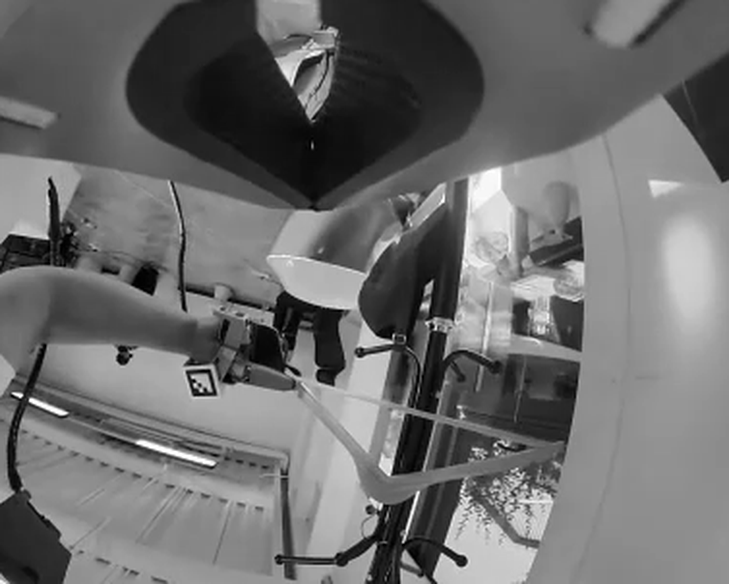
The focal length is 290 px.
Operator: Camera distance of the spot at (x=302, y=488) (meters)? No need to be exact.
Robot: Approximately 2.5 m
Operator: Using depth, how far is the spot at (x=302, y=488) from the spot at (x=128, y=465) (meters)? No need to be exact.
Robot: Approximately 2.2 m
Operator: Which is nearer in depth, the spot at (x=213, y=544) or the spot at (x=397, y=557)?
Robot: The spot at (x=397, y=557)
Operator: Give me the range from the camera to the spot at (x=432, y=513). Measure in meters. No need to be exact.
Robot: Approximately 1.0 m
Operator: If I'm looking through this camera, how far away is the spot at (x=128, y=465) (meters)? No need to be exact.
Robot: Approximately 2.4 m
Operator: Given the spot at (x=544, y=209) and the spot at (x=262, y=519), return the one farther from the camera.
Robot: The spot at (x=262, y=519)
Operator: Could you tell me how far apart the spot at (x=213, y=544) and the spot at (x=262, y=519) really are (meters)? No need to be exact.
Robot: Approximately 0.8 m
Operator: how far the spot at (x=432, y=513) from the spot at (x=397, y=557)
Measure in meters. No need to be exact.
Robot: Approximately 0.8 m
